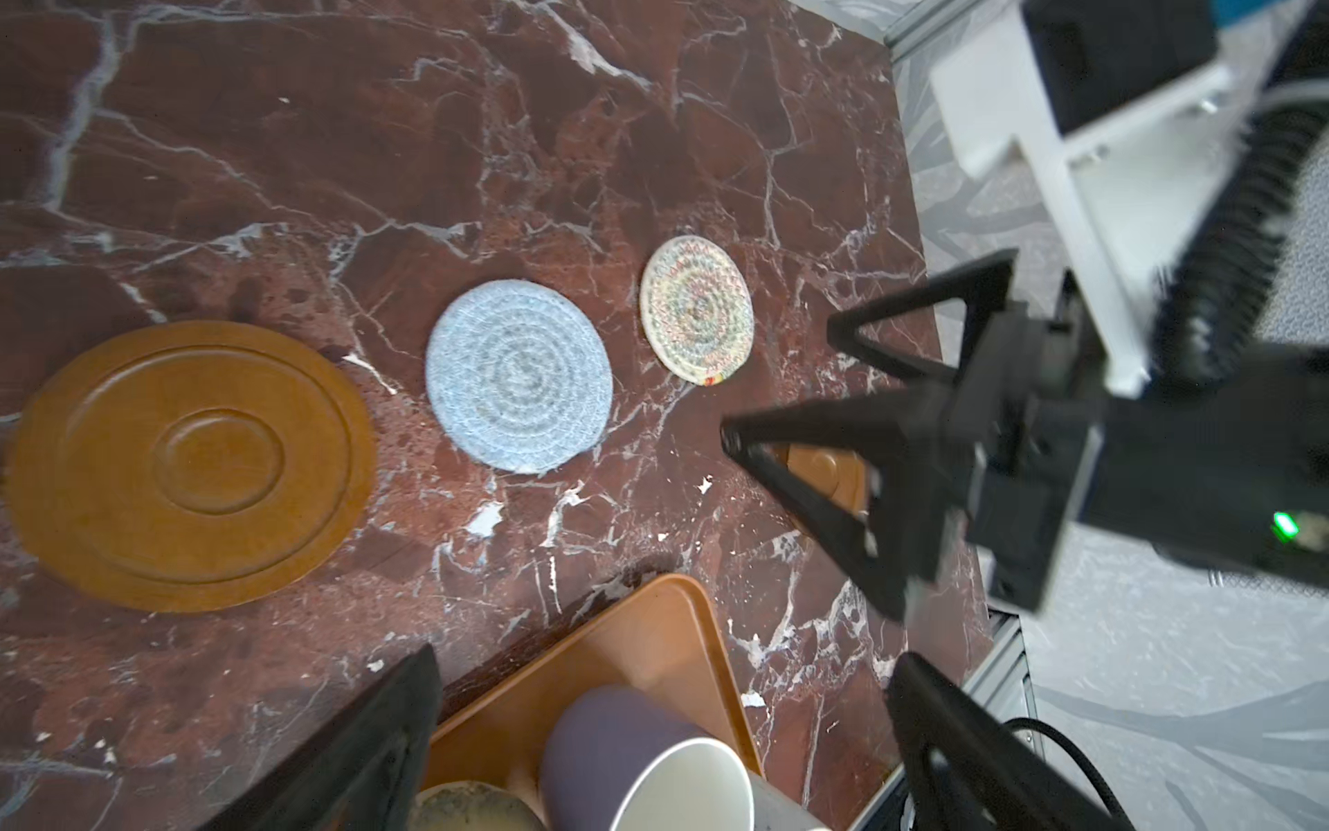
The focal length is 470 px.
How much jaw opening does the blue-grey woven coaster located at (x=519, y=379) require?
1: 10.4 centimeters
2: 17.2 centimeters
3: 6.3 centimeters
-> 1
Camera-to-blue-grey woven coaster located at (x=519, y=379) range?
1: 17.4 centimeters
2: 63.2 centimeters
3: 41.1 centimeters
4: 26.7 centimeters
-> 4
